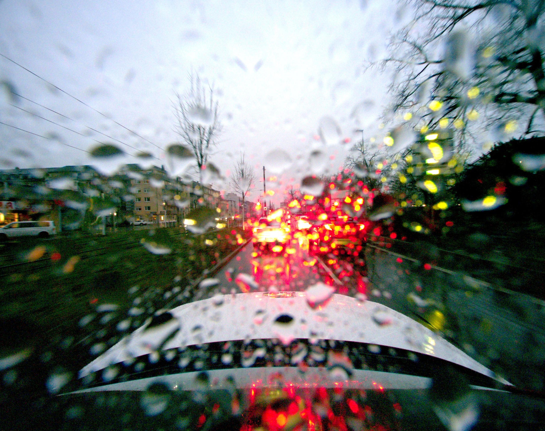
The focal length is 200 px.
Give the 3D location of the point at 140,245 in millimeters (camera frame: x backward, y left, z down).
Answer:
(-10796, 7208, 1630)

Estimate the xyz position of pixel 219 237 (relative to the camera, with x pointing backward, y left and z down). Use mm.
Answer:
(-13406, 3744, 1496)

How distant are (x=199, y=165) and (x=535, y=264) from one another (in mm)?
11343

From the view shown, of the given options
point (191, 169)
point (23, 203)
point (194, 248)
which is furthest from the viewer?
point (23, 203)

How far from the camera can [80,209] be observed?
35.2m

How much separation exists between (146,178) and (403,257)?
7154 centimetres

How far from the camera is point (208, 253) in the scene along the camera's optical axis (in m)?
7.58

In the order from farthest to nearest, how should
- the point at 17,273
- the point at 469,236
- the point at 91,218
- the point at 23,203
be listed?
the point at 91,218
the point at 23,203
the point at 469,236
the point at 17,273

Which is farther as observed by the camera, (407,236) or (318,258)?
(407,236)

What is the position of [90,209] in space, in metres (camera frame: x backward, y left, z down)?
(-30.15, 27.46, -0.65)

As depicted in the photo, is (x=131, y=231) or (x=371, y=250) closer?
(x=371, y=250)

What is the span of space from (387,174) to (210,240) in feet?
34.4

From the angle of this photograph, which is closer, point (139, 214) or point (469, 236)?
point (469, 236)

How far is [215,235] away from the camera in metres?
14.7

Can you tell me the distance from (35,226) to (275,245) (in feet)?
104

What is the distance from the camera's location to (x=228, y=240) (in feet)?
37.5

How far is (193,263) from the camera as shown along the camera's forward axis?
20.0ft

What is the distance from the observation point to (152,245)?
1069 cm

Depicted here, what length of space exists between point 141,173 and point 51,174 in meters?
28.1

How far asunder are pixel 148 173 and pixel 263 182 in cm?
4796

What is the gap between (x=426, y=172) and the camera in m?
9.96

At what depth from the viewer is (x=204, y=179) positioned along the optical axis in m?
8.51

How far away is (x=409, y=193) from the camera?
10408 millimetres
